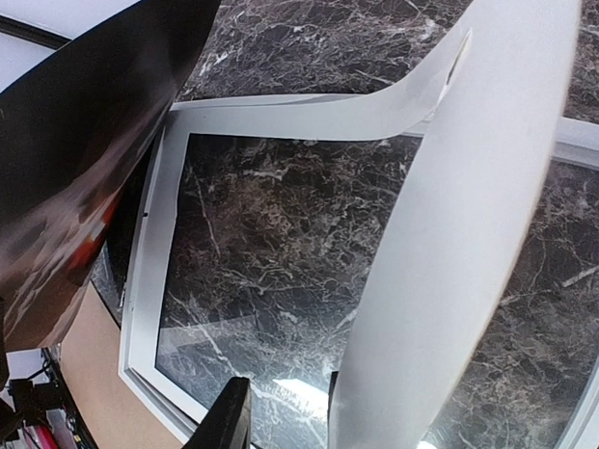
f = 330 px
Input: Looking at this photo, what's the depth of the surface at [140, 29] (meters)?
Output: 0.138m.
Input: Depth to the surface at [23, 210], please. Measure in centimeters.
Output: 14.5cm.
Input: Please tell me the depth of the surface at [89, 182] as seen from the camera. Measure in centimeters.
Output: 20.6cm.
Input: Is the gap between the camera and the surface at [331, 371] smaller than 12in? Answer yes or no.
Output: Yes.
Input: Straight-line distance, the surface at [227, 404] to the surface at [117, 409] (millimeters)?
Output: 450mm.
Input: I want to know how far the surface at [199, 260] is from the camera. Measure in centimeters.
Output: 29.4cm.
